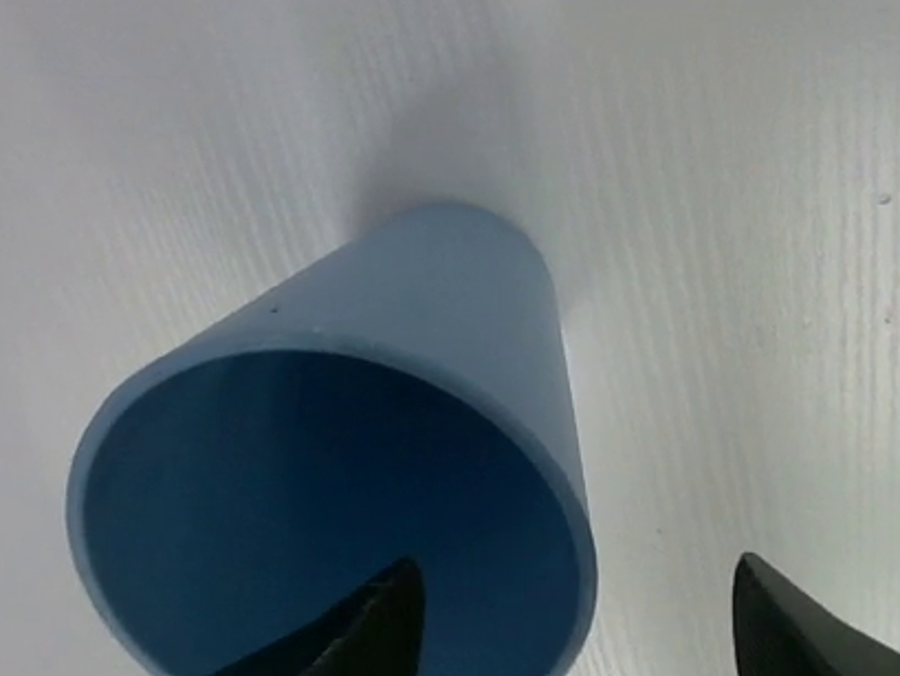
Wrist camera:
Give me the range from the camera to the blue cup. Round it.
24 centimetres
What lateral offset do the fingertips have to make up to be aligned with the blue cup? Round it.
left: 6 centimetres
